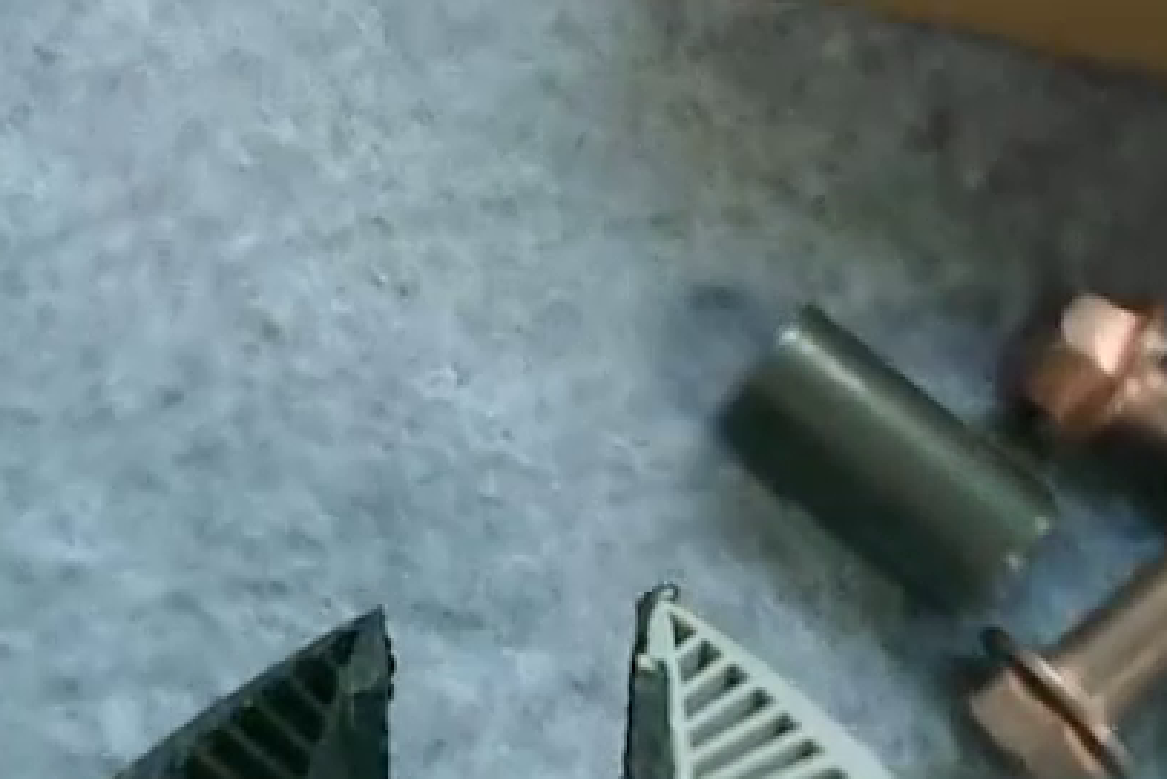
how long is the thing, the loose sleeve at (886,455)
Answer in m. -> 0.033m
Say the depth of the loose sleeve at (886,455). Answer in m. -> 0.136m
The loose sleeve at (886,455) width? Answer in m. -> 0.018m
